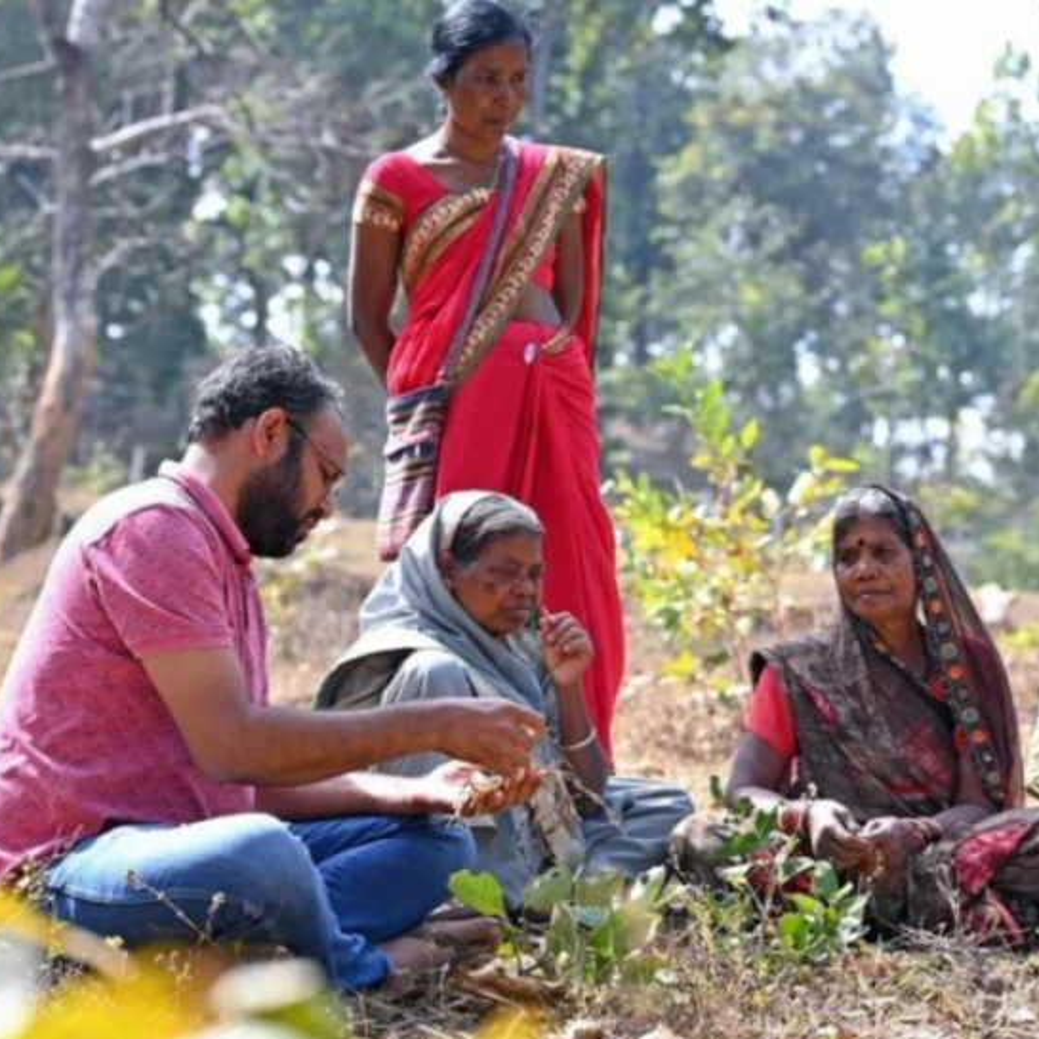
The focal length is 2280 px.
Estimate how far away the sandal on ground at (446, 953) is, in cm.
412.5
